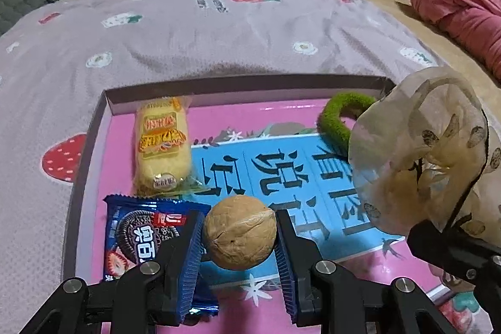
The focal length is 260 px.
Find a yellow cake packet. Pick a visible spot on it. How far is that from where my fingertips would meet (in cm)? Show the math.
Where the fingertips would meet: at (240, 218), depth ~ 13.1 cm
Yellow cake packet: at (161, 151), depth ~ 17.5 cm
Ahead = object depth - fingertip depth = 17.5 - 13.1 = 4.4 cm
Right of the fingertips ~ -5.4 cm
Down from the fingertips ~ -3.3 cm
Total distance = sqrt(ahead**2 + right**2 + down**2) = sqrt(4.4**2 + (-5.4)**2 + (-3.3)**2) = 7.7 cm
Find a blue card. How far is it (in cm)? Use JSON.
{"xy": [288, 173], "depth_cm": 20.2}
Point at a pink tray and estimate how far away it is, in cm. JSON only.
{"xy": [245, 331], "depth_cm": 12.5}
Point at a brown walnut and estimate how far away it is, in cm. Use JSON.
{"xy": [238, 232], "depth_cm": 9.9}
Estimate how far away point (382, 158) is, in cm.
10.4
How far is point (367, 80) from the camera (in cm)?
26.2
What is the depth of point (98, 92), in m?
0.25
